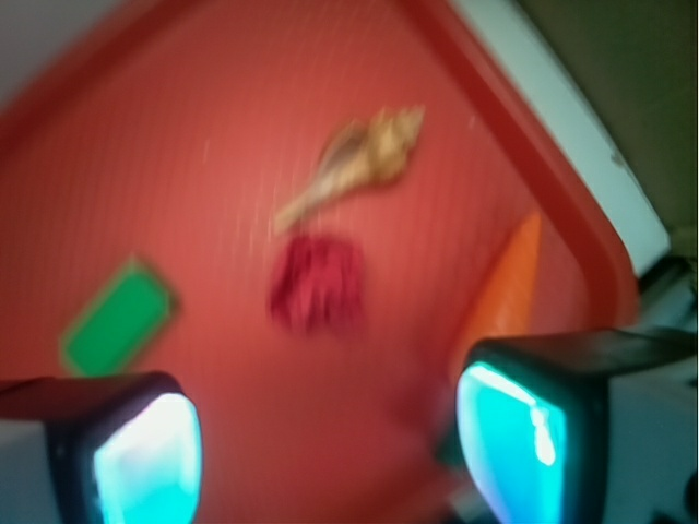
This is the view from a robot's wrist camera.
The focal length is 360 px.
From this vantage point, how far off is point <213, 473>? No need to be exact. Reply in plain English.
Depth: 19 cm.
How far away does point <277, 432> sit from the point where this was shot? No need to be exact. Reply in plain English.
Around 19 cm.
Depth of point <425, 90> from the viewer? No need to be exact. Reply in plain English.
About 19 cm.
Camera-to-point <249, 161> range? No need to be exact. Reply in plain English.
19 cm, roughly.
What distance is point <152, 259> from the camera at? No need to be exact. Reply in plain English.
I'd estimate 19 cm.
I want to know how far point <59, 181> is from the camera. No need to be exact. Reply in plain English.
About 19 cm.
